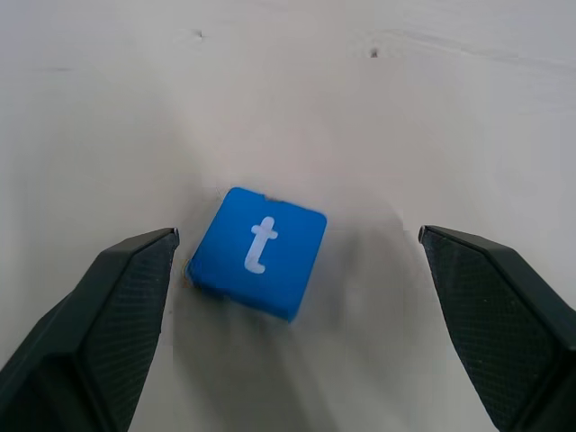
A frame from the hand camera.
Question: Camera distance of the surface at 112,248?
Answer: 3.0 inches

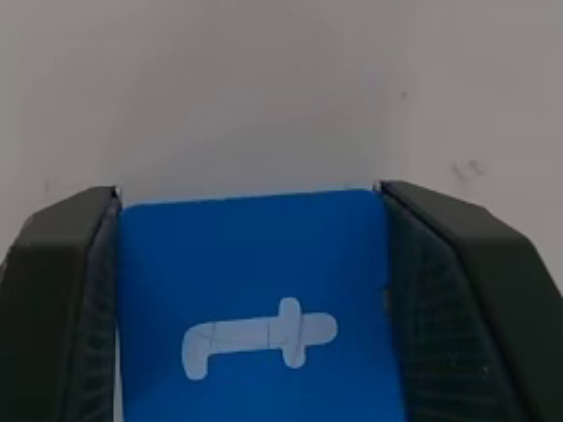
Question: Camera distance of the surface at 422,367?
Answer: 3.4 inches

